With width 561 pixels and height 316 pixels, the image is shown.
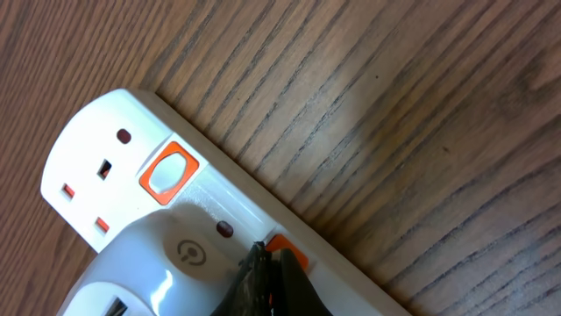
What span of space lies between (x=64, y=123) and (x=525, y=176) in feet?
0.69

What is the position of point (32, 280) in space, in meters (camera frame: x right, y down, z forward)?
(-0.155, 0.078, 0.178)

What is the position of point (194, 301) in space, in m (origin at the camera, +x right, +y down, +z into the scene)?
(-0.023, 0.039, 0.076)

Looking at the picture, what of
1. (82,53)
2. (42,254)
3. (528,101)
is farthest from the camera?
(42,254)

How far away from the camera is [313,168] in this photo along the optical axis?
0.383ft

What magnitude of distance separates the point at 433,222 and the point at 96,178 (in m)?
0.14

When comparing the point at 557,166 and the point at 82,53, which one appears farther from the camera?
the point at 82,53

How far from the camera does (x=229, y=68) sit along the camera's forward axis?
12.1 centimetres

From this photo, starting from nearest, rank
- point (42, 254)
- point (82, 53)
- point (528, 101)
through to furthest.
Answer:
point (528, 101) → point (82, 53) → point (42, 254)

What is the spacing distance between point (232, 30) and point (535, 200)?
12.8 centimetres

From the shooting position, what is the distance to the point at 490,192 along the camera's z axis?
0.327 feet

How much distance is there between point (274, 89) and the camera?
117 mm

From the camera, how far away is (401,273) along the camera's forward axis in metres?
0.11

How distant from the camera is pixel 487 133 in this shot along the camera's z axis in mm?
97

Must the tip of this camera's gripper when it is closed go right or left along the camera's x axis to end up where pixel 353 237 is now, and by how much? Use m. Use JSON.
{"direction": "right", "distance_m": 0.031}

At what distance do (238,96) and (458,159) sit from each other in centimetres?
8.8

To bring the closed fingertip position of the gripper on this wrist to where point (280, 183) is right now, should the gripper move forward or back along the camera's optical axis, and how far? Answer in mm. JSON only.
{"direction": "forward", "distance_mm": 27}

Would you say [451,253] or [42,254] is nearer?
[451,253]

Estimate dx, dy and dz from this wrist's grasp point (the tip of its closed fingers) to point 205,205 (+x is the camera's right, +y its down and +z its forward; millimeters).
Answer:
(-27, -17, 11)

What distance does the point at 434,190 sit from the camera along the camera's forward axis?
105mm

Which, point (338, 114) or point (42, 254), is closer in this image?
point (338, 114)

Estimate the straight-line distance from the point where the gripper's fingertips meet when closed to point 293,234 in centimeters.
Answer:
1.3

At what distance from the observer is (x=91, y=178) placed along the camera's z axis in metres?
0.12

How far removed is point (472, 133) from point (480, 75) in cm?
2.0

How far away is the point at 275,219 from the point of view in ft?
0.35

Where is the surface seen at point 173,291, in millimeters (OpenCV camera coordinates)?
(-28, 36, 75)

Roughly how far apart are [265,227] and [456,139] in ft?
0.25
